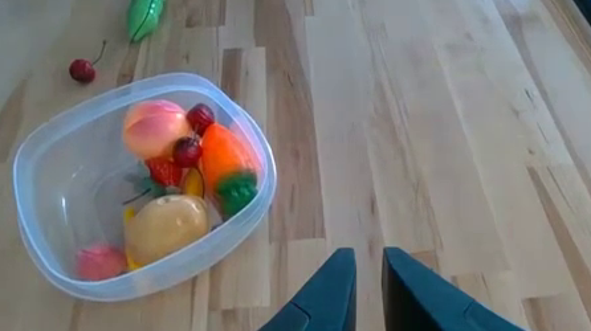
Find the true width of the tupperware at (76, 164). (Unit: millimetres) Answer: 184 mm.
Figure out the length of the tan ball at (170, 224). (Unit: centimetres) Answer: 5.7 cm.
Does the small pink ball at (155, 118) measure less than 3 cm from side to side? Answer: No.
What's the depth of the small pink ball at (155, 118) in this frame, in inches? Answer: 13.2 in.
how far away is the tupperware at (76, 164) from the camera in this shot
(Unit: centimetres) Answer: 34.5 cm.
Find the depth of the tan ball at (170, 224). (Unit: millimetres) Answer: 286 mm.
